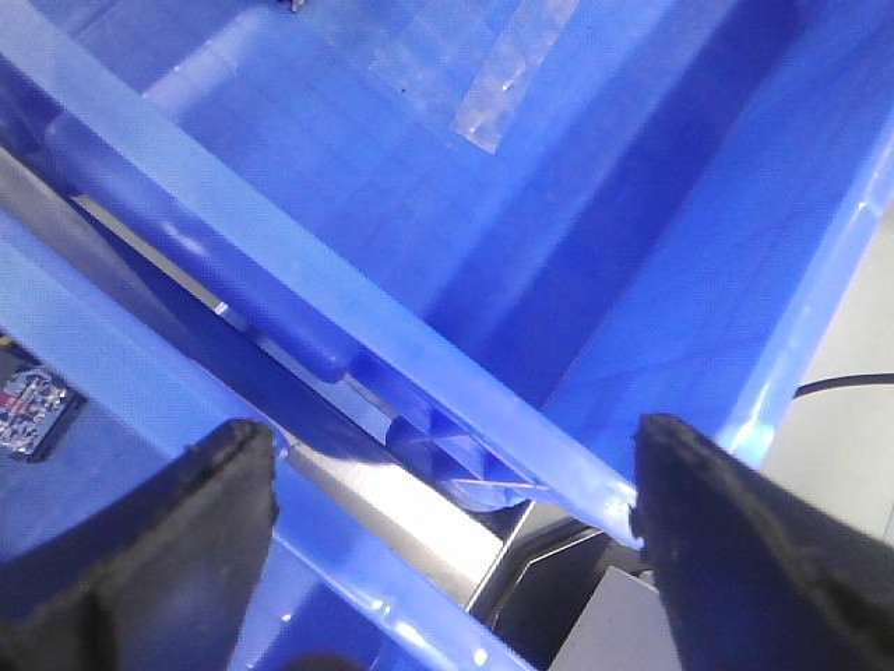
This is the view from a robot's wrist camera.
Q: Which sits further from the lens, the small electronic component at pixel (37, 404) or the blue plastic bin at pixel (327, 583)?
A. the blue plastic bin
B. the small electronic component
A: B.
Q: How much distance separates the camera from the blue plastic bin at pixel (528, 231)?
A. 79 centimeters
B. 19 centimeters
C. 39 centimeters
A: C.
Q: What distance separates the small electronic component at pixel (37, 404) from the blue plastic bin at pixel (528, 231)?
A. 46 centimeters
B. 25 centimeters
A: B.
